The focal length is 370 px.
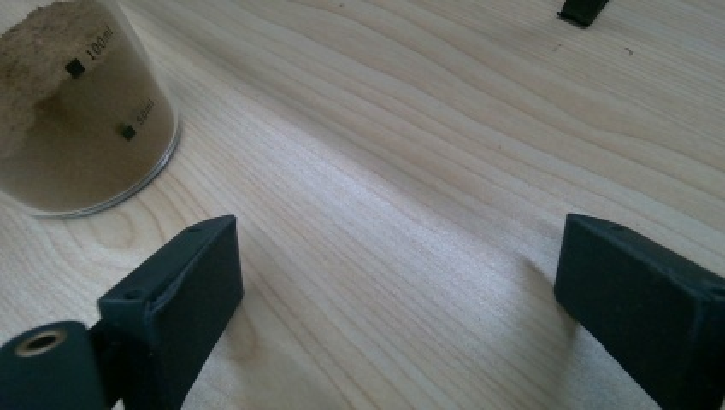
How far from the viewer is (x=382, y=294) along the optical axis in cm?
11.6

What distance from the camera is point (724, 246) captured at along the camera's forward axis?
4.79 inches

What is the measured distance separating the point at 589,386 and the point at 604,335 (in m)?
0.035

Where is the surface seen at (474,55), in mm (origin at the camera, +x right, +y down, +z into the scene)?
(51, -68, 168)

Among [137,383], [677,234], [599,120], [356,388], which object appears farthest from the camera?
[599,120]

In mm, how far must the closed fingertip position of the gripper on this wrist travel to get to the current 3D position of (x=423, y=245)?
18

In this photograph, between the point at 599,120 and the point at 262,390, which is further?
the point at 599,120

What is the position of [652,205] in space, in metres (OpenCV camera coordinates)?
(0.102, 0.000, 0.130)

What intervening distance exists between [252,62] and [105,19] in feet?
0.224

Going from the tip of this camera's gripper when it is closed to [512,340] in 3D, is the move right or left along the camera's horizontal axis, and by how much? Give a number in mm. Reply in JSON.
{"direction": "right", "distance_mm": 35}

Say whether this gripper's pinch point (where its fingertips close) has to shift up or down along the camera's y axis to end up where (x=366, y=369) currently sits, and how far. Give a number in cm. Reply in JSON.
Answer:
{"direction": "down", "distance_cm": 4.1}

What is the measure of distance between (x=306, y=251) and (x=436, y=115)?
76 millimetres

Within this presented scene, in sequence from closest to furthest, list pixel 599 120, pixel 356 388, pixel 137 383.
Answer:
pixel 137 383 → pixel 356 388 → pixel 599 120

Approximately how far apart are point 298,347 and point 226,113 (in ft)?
0.325

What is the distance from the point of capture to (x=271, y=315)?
114mm

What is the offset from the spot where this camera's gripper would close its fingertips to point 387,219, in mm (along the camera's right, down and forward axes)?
(0, -1, 17)

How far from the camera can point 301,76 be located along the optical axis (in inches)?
6.45

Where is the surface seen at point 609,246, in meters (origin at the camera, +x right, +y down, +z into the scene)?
(0.051, 0.009, 0.077)

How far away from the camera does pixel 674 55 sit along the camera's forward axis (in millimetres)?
165

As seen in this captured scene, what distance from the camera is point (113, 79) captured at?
0.112m

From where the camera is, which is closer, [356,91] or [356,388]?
[356,388]

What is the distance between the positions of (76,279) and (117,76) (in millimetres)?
67

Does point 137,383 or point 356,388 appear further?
point 356,388

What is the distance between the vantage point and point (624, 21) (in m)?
0.177

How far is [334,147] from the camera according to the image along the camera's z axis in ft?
0.473

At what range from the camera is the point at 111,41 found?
4.27 inches
